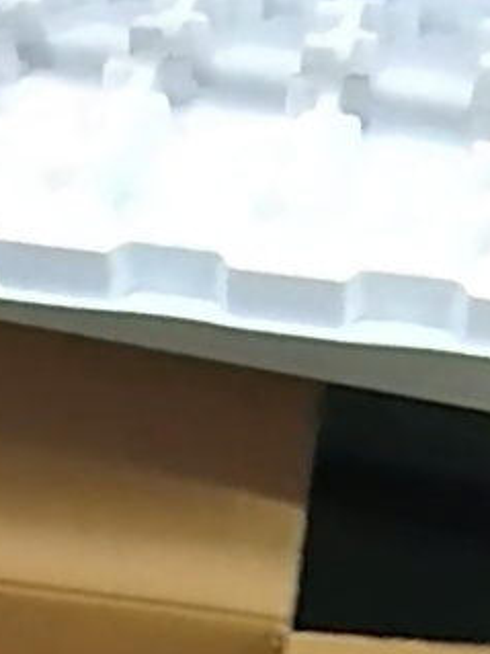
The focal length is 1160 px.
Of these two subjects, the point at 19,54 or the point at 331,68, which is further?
the point at 19,54

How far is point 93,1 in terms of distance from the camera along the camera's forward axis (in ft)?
1.821

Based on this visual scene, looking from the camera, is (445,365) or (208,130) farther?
(208,130)

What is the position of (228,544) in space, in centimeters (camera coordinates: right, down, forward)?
(-0.7, 9.9, 55.2)

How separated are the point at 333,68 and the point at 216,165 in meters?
0.074

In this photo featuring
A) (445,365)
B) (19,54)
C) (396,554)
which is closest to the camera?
(445,365)

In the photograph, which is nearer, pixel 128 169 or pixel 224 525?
pixel 128 169

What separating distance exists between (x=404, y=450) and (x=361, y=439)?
3.6 cm

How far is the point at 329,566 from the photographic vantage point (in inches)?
36.72

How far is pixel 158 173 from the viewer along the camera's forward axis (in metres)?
0.440

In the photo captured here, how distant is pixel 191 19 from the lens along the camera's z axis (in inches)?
20.06

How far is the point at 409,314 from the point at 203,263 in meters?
0.069

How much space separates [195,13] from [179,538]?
0.241 metres

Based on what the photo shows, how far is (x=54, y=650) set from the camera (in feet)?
1.877

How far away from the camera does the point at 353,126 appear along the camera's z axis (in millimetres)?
447

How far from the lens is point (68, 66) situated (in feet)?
1.712

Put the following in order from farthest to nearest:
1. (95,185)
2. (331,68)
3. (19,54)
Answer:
(19,54)
(331,68)
(95,185)

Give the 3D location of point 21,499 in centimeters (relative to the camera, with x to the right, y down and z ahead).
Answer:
(-10.5, 8.0, 57.4)

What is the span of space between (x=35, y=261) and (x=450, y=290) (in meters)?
0.135

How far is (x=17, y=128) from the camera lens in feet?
1.530

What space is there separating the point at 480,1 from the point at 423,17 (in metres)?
0.028

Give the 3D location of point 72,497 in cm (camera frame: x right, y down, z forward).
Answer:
(-8.0, 7.9, 57.1)

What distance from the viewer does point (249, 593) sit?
53.4cm
